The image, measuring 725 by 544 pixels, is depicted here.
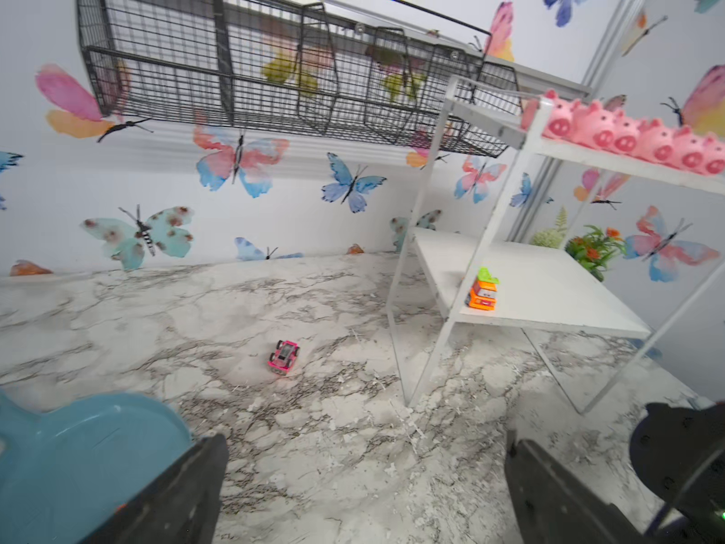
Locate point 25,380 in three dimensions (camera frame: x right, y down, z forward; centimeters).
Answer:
(-38.2, 11.5, 34.5)

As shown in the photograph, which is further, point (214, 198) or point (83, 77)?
point (214, 198)

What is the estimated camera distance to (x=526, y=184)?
0.82 meters

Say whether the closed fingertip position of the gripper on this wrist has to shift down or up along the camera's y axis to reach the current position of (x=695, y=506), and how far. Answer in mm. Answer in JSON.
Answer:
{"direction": "down", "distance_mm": 69}

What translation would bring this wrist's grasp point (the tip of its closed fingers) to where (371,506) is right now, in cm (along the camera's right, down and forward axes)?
(0.9, 17.7, 22.0)

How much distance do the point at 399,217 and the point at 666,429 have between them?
1.860 ft

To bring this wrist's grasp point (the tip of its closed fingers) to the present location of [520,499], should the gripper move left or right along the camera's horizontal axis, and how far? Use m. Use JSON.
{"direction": "right", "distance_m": 0.041}

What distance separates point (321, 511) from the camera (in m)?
0.30

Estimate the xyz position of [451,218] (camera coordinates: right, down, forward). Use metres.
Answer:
(0.229, -0.127, 0.782)

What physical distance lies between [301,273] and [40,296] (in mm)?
380

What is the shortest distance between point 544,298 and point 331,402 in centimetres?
30.4

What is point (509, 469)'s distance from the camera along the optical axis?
0.274ft

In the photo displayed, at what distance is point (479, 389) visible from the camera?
0.47m

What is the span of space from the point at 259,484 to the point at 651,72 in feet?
3.12

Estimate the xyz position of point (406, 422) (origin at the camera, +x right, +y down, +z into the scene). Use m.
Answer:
(0.058, 0.185, 0.398)

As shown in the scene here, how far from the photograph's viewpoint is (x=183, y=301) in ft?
1.59

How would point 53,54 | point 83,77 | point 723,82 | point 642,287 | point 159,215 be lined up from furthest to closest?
1. point 642,287
2. point 723,82
3. point 159,215
4. point 83,77
5. point 53,54

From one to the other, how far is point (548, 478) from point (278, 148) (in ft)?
1.78

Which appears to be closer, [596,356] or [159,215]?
[159,215]

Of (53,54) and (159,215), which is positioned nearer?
(53,54)

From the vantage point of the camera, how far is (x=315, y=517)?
297 millimetres

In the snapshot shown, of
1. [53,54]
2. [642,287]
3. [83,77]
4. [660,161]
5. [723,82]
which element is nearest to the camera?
[660,161]

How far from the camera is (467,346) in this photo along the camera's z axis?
53.8 cm

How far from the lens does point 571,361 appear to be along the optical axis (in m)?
0.56

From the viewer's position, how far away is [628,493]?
1.247 feet

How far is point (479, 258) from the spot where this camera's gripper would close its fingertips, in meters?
0.23

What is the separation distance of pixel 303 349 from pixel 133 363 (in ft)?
0.70
